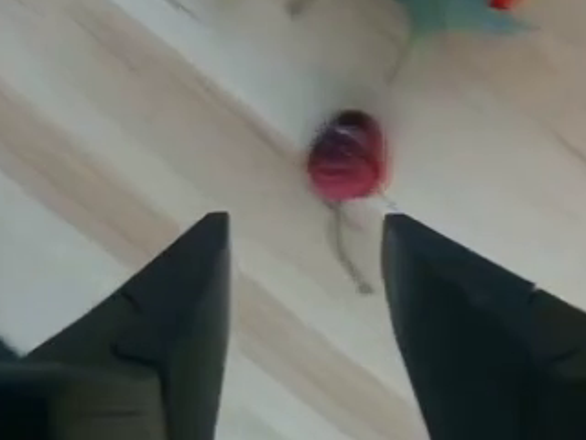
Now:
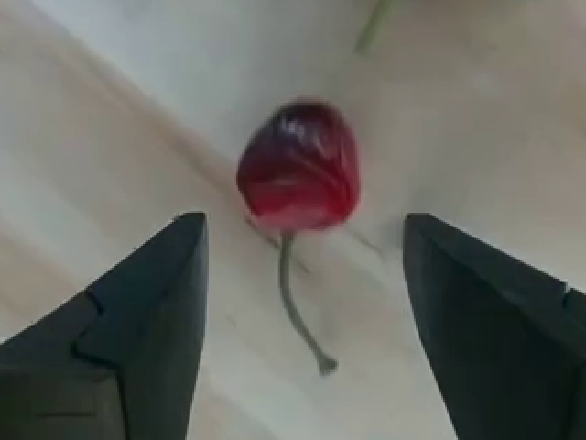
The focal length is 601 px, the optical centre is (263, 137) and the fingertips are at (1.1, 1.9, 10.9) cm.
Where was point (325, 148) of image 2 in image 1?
[364, 145]
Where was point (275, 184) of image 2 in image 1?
[328, 169]
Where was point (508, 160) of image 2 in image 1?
[495, 151]
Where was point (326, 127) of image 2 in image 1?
[366, 128]
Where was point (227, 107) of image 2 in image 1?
[297, 109]
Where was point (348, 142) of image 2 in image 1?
[382, 137]
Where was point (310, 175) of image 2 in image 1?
[352, 163]
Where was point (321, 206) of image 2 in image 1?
[360, 184]
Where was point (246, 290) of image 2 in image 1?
[308, 234]
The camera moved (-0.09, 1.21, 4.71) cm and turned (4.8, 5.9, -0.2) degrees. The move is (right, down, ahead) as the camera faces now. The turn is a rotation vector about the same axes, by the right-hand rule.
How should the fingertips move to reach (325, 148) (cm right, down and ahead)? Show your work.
Match in image 1: (364, 145)
Lens distortion: small
Without the rotation = (364, 145) rotated by (-4.8, -5.9, 0.2) degrees = (301, 195)
Parallax in y = 195 − 148 = 47 px
Pixels from centre = 195 − 137 = 58 px
Depth = (focal length × move down − pixels from centre × move ahead) ÷ parallax = (601 × 1.21 − 58 × 4.71) ÷ 47 = (727.21 − 273.18) ÷ 47 = 454.03 ÷ 47 = 9.7 cm
Right of the camera = (x − centre x) × depth ÷ focal length = (325 − 263) × 9.7 ÷ 601 = 1.0 cm
Down from the camera = (y − centre y) × depth ÷ focal length = (148 − 137) × 9.7 ÷ 601 = 0.2 cm
Offset = (right, down, depth) − fingertips = (1.0, 0.2, 9.7) − (1.1, 1.9, 10.9) = (-0.1, -1.7, -1.2) cm
Is that point where the fingertips would close? no
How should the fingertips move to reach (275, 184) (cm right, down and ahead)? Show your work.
Match in image 1: (328, 169)
Lens distortion: small
Without the rotation = (328, 169) rotated by (-4.8, -5.9, 0.2) degrees = (266, 220)
Parallax in y = 220 − 184 = 36 px
Pixels from centre = 220 − 137 = 83 px
Depth = (focal length × move down − pixels from centre × move ahead) ÷ parallax = (601 × 1.21 − 83 × 4.71) ÷ 36 = (727.21 − 390.93) ÷ 36 = 336.28 ÷ 36 = 9.3 cm
Right of the camera = (x − centre x) × depth ÷ focal length = (275 − 263) × 9.3 ÷ 601 = 0.2 cm
Down from the camera = (y − centre y) × depth ÷ focal length = (184 − 137) × 9.3 ÷ 601 = 0.7 cm
Offset = (right, down, depth) − fingertips = (0.2, 0.7, 9.3) − (1.1, 1.9, 10.9) = (-0.9, -1.2, -1.6) cm
Is that point where the fingertips would close? maybe
